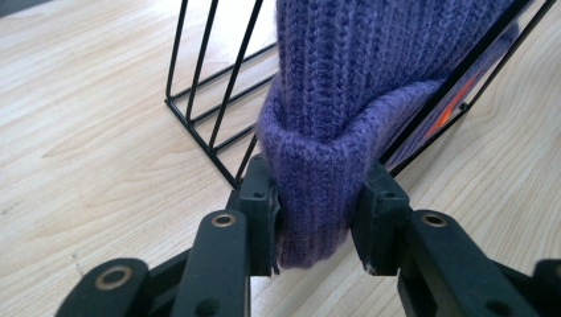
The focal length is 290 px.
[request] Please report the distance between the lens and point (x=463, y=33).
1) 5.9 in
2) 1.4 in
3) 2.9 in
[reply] 3
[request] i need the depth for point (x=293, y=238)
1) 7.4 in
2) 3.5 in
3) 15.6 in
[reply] 2
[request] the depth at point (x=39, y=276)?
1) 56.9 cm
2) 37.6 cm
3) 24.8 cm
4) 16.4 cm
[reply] 4
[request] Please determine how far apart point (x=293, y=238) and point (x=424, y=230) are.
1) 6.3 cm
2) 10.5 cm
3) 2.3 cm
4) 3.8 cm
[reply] 4
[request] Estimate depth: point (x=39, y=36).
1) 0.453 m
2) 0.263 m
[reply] 2
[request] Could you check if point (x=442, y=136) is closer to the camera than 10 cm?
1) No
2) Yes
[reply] 1
